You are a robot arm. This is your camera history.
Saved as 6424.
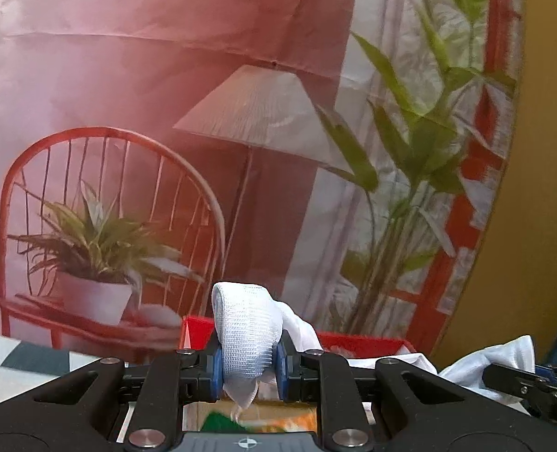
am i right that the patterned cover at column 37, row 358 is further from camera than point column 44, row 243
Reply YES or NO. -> NO
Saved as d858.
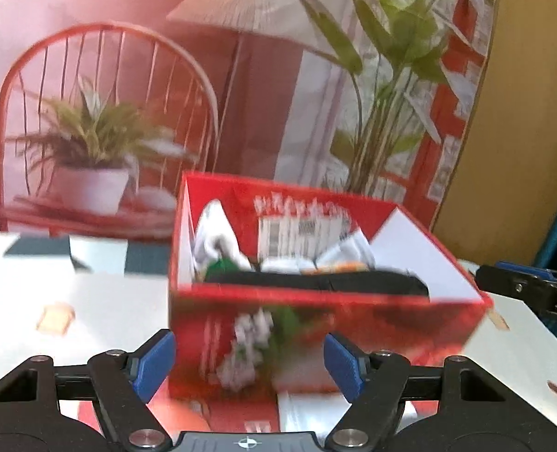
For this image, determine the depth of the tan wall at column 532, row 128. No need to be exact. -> ~581 mm
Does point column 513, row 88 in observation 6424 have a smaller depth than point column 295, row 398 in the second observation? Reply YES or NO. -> NO
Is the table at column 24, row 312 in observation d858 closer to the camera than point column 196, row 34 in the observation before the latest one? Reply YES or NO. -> YES
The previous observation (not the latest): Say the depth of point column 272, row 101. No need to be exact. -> ~470 mm
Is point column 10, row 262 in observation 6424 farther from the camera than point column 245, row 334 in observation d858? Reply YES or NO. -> YES
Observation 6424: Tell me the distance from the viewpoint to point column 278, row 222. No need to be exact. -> ~529 mm
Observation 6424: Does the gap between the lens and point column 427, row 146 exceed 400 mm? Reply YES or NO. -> YES
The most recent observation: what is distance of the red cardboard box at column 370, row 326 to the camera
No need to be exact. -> ~251 mm
